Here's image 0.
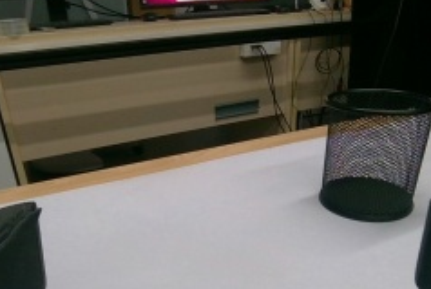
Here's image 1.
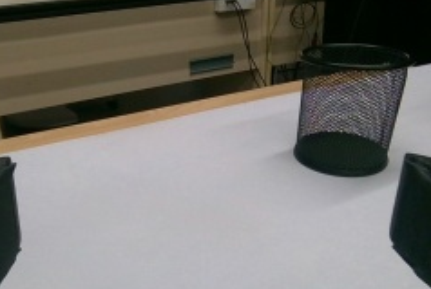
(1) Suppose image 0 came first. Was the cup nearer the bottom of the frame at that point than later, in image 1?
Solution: yes
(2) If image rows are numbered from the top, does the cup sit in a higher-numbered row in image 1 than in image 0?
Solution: no
